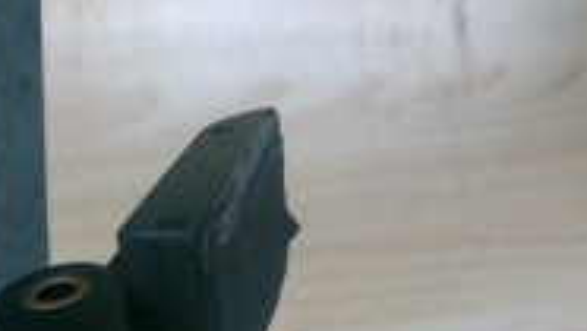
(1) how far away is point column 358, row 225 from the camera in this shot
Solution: about 0.258 meters
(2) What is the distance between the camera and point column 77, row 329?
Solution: about 0.070 meters
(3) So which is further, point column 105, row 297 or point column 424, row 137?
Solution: point column 424, row 137
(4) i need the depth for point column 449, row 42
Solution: about 0.265 meters
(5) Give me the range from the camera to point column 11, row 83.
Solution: about 0.922 meters
